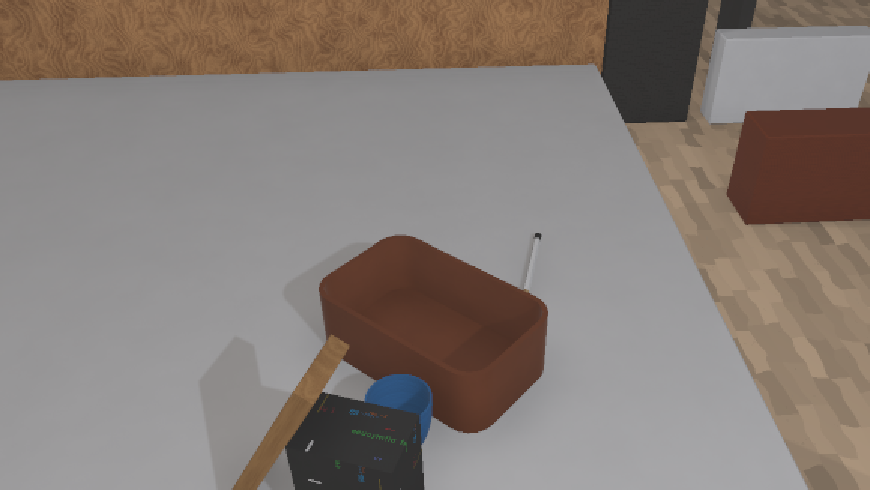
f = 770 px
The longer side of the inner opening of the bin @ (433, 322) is 6.7 inches.
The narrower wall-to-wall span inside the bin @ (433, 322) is 4.0 inches.
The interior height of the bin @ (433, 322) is 2.3 inches.
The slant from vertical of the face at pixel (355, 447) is 90°.
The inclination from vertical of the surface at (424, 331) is 90°.
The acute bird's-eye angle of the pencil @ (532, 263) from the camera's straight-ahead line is 14°.
